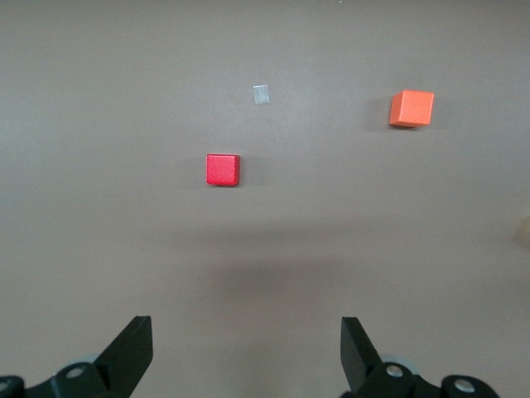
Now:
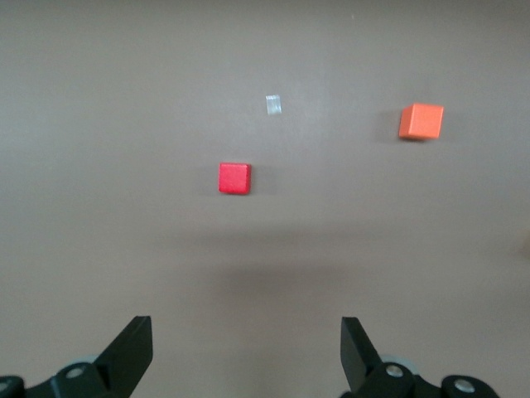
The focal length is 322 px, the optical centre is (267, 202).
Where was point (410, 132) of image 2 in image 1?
[400, 119]
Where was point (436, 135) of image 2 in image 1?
[427, 122]
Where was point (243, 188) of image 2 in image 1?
[231, 180]
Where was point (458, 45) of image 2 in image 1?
[448, 29]
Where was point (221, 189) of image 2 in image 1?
[209, 181]
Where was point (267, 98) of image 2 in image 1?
[254, 87]
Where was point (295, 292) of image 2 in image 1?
[287, 284]
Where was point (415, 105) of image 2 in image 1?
[405, 92]
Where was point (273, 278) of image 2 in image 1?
[265, 271]
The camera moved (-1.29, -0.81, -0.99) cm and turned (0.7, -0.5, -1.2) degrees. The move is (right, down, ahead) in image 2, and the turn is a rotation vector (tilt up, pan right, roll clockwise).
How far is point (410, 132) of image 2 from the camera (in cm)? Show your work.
In image 1: (400, 119)
Lens distortion: small
Corrected for the turn = (400, 119) rotated by (-0.7, 0.5, 1.2) degrees = (405, 126)
Disparity in y = 126 - 132 = -6 px, too small to triangulate
Estimated depth: about 51.1 cm
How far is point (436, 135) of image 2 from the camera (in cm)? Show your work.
In image 1: (427, 122)
Lens distortion: small
Corrected for the turn = (427, 122) rotated by (-0.7, 0.5, 1.2) degrees = (432, 129)
Disparity in y = 129 - 135 = -6 px, too small to triangulate
Estimated depth: about 50.9 cm
